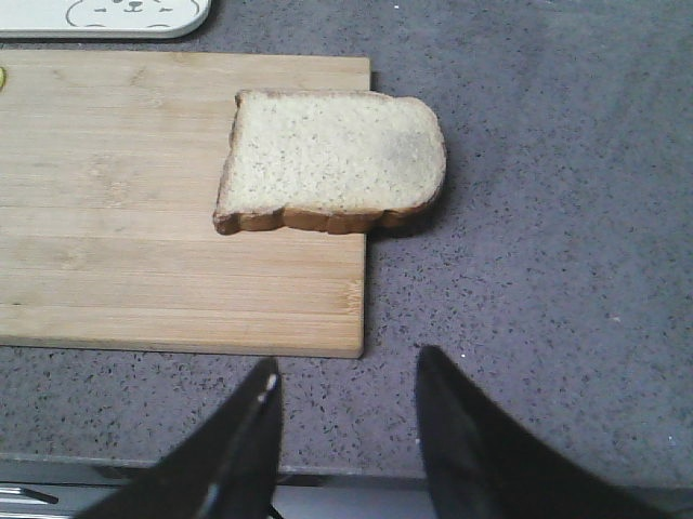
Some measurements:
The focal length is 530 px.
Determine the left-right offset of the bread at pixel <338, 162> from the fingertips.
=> 0.8 centimeters left.
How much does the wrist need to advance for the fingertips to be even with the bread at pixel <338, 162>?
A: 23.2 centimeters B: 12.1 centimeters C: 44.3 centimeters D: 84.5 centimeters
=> A: 23.2 centimeters
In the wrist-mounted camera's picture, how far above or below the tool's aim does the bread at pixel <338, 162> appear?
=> 0.4 centimeters up.
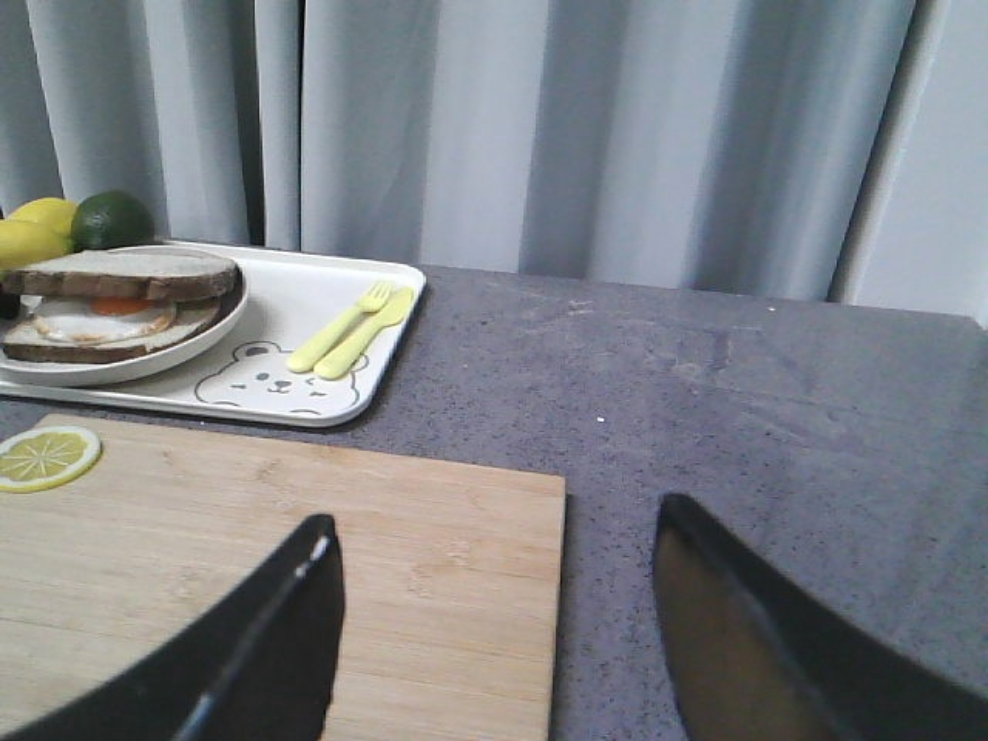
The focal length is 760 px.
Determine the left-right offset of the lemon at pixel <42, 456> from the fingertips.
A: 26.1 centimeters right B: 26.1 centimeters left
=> B: 26.1 centimeters left
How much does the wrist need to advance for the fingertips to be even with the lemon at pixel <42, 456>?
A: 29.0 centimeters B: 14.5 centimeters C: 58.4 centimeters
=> A: 29.0 centimeters
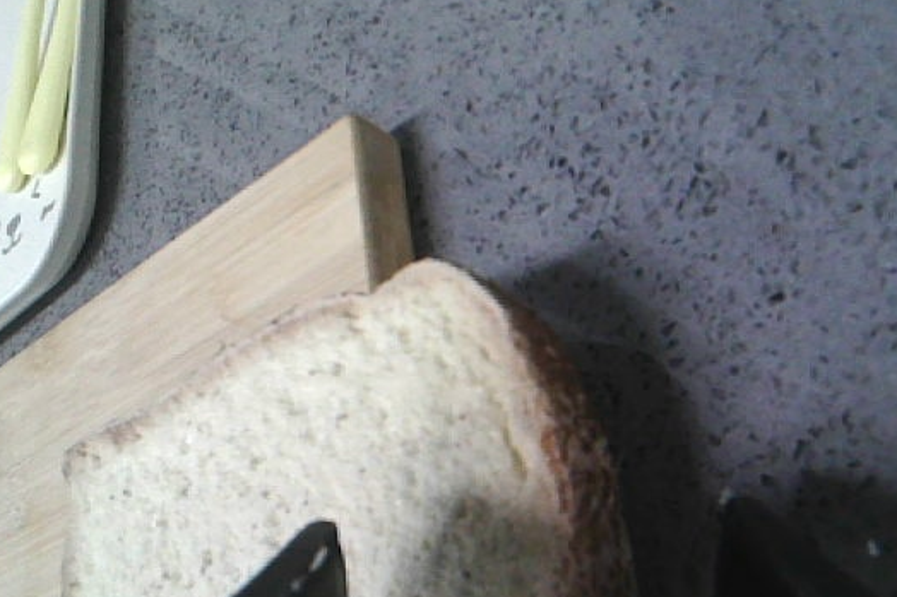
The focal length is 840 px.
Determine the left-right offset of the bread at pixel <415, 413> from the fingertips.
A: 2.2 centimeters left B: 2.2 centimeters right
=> A: 2.2 centimeters left
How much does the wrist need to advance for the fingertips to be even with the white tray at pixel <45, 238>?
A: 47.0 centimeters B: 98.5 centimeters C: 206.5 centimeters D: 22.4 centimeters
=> D: 22.4 centimeters
